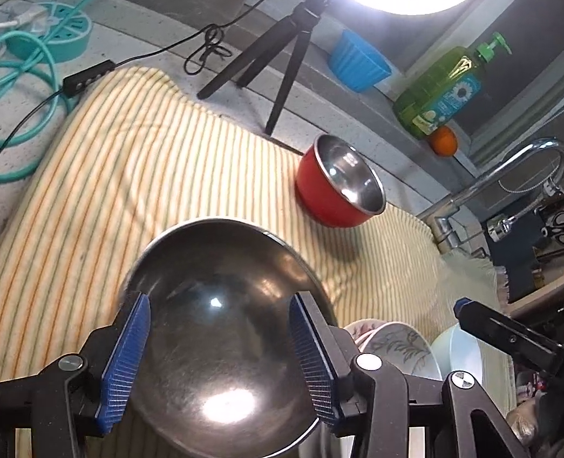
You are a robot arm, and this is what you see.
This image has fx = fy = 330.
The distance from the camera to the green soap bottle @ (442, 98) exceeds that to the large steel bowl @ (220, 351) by 33.9 cm.
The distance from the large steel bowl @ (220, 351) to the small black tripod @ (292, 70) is 33.4 cm.
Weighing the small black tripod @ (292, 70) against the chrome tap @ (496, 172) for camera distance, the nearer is the small black tripod.
